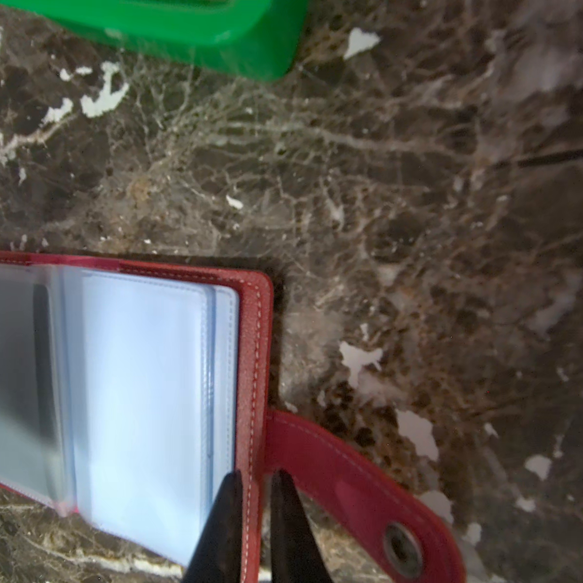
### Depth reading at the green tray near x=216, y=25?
0.058 m

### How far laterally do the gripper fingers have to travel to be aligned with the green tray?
left: 0.005 m

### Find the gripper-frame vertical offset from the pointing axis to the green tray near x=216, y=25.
up: 0.103 m

